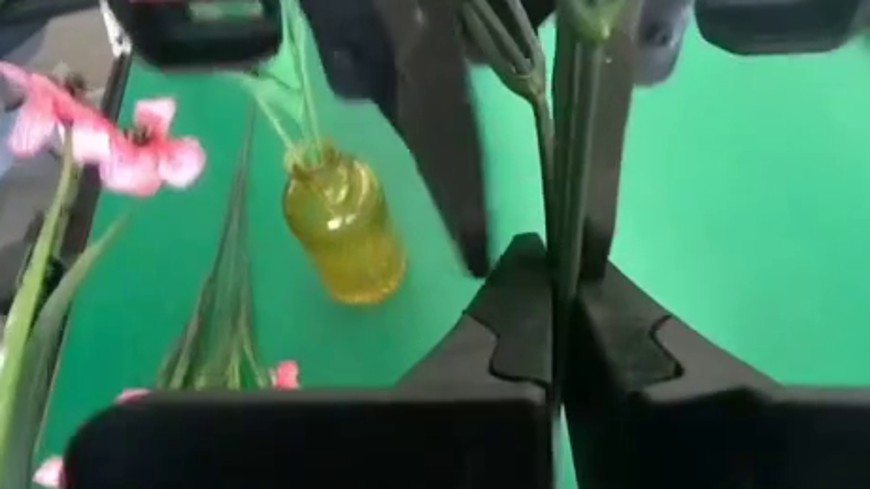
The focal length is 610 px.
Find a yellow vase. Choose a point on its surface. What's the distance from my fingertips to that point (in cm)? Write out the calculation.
Where the fingertips would meet: pixel (552, 264), depth ≈ 10.9 cm
Yellow vase: pixel (336, 210), depth ≈ 37.0 cm
Ahead = object depth - fingertip depth = 37.0 - 10.9 = 26.1 cm
Right of the fingertips ≈ -10.6 cm
Down from the fingertips ≈ 1.2 cm
Straight-line distance = √(ahead² + right² + down²) = √(26.1² + (-10.6)² + 1.2²) = 28.2 cm
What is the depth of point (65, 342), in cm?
43.8
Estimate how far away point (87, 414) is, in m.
0.400
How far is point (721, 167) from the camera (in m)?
0.493
